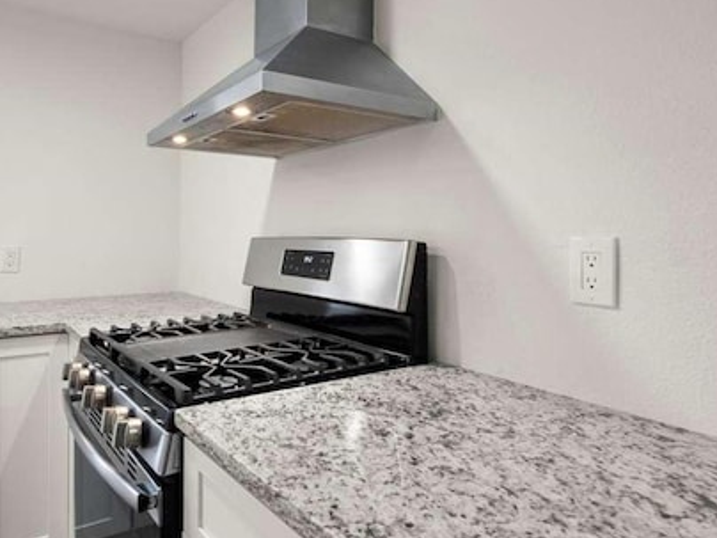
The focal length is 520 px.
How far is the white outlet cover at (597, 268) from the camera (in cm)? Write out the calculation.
Edge pixels: (594, 235), (594, 306)
True span ≈ 12.8 cm
Apparent span = 306 - 235 = 71 px
Distance = focal length · true span / apparent span = 520 · 12.8 / 71 = 93.7 cm
